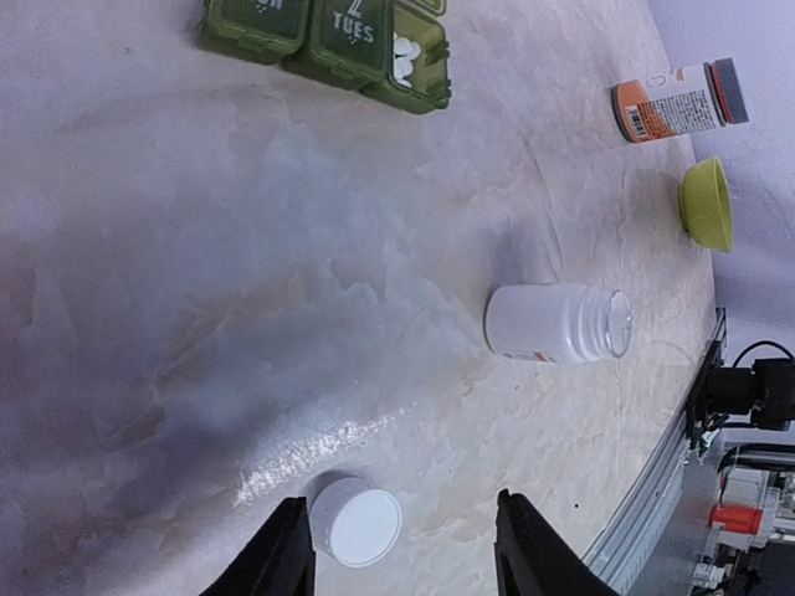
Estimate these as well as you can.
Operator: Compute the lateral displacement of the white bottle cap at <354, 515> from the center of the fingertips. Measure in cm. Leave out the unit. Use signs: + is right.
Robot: -1.5
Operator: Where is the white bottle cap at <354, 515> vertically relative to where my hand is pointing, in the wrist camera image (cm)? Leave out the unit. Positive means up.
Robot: -2.8
